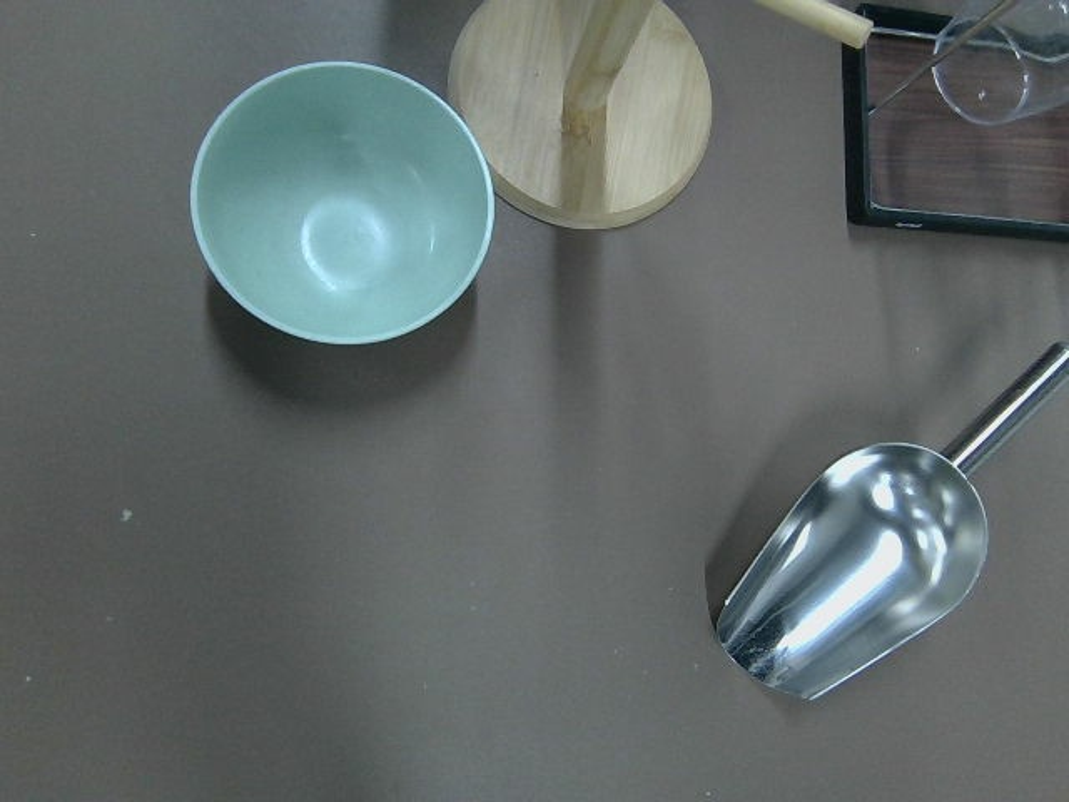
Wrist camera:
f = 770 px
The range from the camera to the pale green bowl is 40 cm.
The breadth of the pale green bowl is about 13 cm.
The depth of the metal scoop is 41 cm.
